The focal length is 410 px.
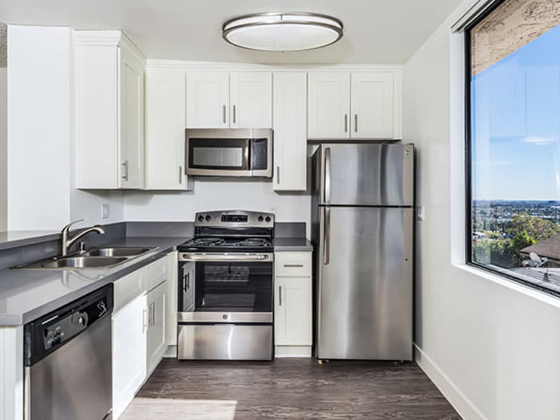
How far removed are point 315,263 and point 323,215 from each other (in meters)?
0.45

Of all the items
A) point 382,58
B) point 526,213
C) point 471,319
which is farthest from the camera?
point 382,58

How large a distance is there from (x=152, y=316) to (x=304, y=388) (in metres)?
1.11

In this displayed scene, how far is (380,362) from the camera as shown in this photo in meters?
3.11

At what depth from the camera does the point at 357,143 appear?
12.4 feet

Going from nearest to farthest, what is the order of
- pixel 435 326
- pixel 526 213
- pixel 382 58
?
1. pixel 526 213
2. pixel 435 326
3. pixel 382 58

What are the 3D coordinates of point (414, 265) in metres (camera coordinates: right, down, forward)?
(1.04, 0.43, 3.14)

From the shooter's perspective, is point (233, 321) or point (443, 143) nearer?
point (443, 143)

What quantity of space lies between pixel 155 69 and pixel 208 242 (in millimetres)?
1524

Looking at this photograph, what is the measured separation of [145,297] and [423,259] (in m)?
1.95

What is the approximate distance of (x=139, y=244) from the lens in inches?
126

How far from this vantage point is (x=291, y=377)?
287cm

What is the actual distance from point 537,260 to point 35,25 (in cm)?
325

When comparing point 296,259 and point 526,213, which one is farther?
point 296,259

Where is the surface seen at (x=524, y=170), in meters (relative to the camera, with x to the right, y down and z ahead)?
(1.12, -0.18, 1.86)

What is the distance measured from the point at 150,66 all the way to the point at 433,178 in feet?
7.99

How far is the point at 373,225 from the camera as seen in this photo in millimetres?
3010

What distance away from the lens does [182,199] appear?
12.4 feet

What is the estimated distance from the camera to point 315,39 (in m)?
2.64

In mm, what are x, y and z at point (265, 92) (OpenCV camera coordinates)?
(-123, -989, 3451)

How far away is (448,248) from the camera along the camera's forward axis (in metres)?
2.52

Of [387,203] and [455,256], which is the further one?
[387,203]

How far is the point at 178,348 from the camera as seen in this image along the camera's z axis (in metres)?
3.13
